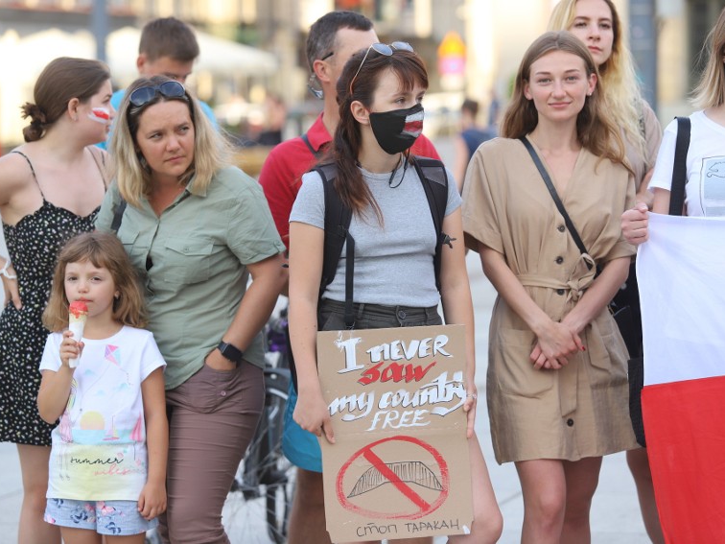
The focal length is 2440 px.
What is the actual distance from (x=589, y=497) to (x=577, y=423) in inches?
17.2

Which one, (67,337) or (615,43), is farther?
(615,43)

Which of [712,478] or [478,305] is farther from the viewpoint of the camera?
[478,305]

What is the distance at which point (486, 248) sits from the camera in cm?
814

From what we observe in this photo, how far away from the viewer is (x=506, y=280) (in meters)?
7.99

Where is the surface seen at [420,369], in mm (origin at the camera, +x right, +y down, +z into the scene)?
(167, 281, 7016)

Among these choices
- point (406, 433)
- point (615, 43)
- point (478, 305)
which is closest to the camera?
point (406, 433)

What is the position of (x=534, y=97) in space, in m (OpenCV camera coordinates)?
(0.57, -0.58, 8.14)

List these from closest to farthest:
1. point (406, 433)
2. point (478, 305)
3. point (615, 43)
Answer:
1. point (406, 433)
2. point (615, 43)
3. point (478, 305)

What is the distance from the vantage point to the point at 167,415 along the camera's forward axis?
7981mm

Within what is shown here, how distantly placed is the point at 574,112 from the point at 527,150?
247mm

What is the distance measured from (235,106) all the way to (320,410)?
71.8 metres

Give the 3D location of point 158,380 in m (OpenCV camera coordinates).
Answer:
(-0.64, 0.34, 7.73)

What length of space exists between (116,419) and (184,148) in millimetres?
903

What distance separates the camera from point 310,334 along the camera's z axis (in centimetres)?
719

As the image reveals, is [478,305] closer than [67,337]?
No

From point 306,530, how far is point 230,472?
1136 mm

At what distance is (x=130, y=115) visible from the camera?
788cm

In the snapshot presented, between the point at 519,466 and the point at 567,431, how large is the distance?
0.69 ft

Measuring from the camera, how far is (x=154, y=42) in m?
11.5

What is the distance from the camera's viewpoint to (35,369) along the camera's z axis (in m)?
8.84

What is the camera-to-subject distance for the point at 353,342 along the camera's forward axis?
6.97m

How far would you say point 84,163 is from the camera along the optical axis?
934 centimetres
